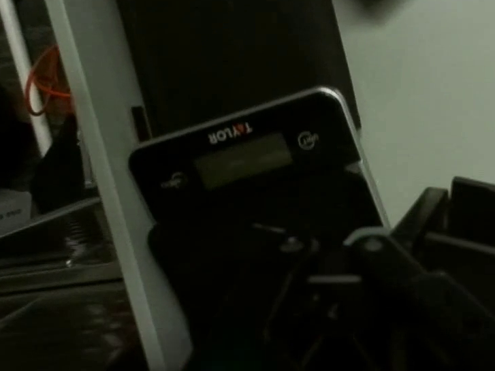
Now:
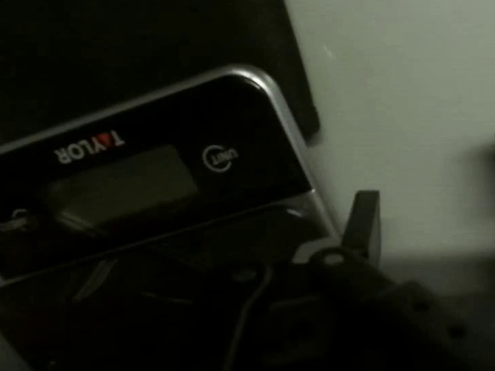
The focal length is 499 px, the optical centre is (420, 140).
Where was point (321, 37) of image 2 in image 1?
[364, 73]
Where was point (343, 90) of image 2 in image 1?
[376, 104]
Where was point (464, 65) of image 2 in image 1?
[447, 89]
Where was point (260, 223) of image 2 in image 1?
[329, 178]
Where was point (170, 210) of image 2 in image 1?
[273, 172]
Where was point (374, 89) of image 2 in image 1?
[394, 103]
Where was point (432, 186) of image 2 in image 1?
[427, 162]
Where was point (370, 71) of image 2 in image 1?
[392, 92]
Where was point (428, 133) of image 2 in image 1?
[426, 129]
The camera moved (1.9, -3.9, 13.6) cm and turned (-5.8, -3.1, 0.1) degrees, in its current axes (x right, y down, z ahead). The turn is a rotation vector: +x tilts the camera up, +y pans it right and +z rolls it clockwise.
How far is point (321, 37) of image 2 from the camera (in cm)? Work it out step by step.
Match in image 1: (364, 73)
Lens distortion: small
With the camera's turn undone = (364, 73) rotated by (5.8, 3.1, -0.1) degrees = (390, 21)
Disparity in x = 390 - 321 = 69 px
Pixels from centre = 390 - 420 = -30 px
Depth = (focal length · move right - pixels from centre · move ahead) / disparity = (499 · 1.9 - (-30) · 13.6) / 69 = (948.1 - (-408)) / 69 = 1356.1 / 69 = 19.7 cm
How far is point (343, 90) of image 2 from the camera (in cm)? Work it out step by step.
Match in image 1: (376, 104)
Lens distortion: small
With the camera's turn undone = (376, 104) rotated by (5.8, 3.1, -0.1) degrees = (403, 53)
Disparity in x = 403 - 343 = 60 px
Pixels from centre = 403 - 420 = -17 px
Depth = (focal length · move right - pixels from centre · move ahead) / disparity = (499 · 1.9 - (-17) · 13.6) / 60 = (948.1 - (-231.2)) / 60 = 1179.3 / 60 = 19.7 cm
